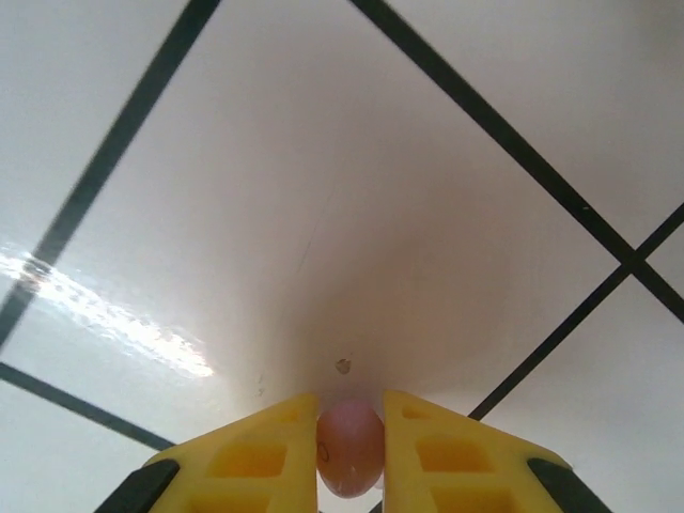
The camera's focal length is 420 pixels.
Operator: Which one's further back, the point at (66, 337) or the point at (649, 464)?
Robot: point at (649, 464)
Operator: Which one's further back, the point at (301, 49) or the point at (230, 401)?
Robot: point at (230, 401)
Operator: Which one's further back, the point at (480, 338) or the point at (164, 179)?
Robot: point at (480, 338)
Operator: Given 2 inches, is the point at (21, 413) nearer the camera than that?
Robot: No
